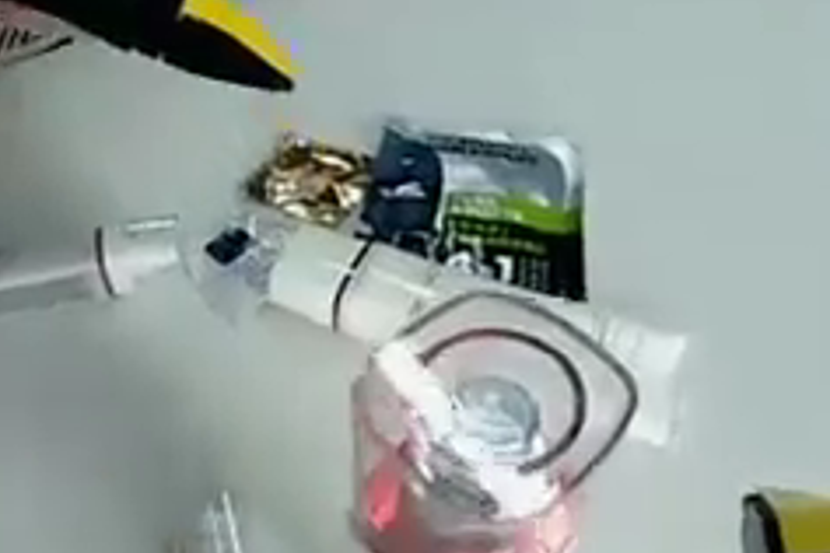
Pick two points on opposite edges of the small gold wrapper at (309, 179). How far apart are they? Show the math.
Real size ≈ 6.0 cm
Endpoints: (264, 167), (366, 195)
Size in pixels = sqrt((366 - 264)^2 + (195 - 167)^2) = 106 px
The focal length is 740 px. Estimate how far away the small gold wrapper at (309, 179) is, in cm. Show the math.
Distance = focal length * real size / size in pixels = 740 * 6.0 / 106 = 41.9 cm
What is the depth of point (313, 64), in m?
0.51
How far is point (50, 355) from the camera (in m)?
0.31
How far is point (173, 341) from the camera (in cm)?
32.0
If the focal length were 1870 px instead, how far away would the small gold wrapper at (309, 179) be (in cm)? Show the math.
Distance = focal length * real size / size in pixels = 1870 * 6.0 / 106 = 105.8 cm
